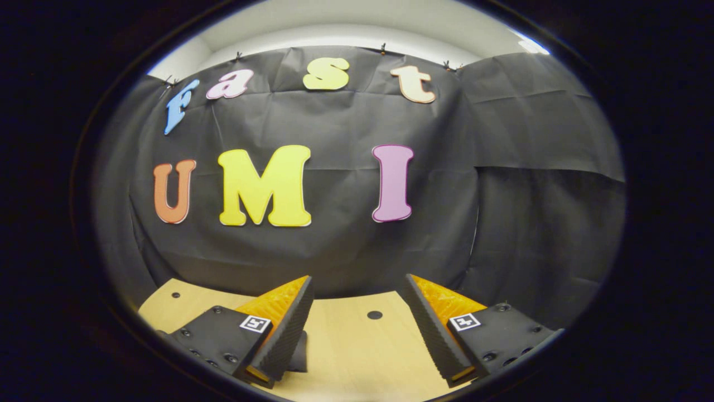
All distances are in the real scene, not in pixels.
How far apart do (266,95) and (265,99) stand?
1.03 inches

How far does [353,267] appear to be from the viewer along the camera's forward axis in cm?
69.3

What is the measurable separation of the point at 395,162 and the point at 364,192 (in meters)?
0.17

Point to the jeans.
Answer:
(300,352)

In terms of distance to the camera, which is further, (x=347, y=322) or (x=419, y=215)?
(x=419, y=215)

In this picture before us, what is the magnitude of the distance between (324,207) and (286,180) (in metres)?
0.19

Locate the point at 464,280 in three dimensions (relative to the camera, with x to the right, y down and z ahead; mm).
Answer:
(531, 426, 706)

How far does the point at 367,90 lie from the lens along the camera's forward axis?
69.1cm

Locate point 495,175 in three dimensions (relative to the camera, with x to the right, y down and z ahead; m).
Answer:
(0.600, -0.151, 0.605)

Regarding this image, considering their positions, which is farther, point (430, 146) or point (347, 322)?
point (430, 146)

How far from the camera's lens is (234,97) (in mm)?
550

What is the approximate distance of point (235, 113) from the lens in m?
0.56

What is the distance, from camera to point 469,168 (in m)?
0.69

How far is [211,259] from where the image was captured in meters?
0.54

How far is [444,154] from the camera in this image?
696mm

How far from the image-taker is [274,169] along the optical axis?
2.021 ft

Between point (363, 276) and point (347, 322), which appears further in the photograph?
point (363, 276)

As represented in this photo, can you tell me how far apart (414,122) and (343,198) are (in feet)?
1.58
